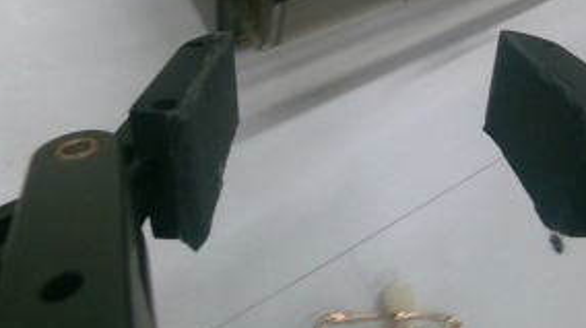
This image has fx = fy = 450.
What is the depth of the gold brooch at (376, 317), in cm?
17.7
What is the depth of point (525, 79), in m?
0.10
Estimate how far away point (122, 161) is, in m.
0.07
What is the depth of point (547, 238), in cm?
19.9
